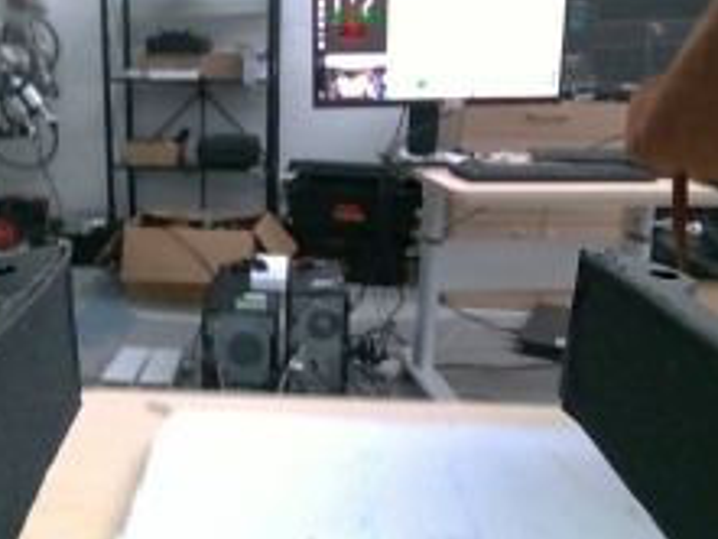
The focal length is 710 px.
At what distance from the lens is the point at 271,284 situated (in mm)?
1667

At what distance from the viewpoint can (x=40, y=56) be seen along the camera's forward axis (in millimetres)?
2803

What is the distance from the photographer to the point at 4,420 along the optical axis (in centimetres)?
7.5

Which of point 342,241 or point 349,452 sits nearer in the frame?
point 349,452

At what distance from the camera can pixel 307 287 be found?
1754mm

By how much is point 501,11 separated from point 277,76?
54.25 inches

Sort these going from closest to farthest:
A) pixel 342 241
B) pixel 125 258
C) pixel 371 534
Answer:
pixel 371 534
pixel 125 258
pixel 342 241

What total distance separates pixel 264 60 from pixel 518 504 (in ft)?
9.15

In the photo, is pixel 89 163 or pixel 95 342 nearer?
pixel 95 342

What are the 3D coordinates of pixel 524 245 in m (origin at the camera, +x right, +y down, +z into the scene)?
(0.426, -0.065, 1.948)

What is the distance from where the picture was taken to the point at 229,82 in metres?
2.94

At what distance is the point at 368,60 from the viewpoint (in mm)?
1707

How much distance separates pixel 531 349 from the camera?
7.900 feet

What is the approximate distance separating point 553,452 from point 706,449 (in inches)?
15.90

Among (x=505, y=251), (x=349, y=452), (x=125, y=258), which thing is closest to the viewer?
(x=349, y=452)

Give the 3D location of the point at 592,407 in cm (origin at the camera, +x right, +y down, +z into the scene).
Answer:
(3.4, 2.1, 11.2)

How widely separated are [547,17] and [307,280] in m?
0.86

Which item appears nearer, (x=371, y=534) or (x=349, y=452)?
(x=371, y=534)

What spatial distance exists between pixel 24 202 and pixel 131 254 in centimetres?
68.4

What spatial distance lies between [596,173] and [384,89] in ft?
1.69

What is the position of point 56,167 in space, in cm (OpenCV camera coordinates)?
(-139.9, -47.4, 309.1)

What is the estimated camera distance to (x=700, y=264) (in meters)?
2.78

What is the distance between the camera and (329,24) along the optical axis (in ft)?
5.48
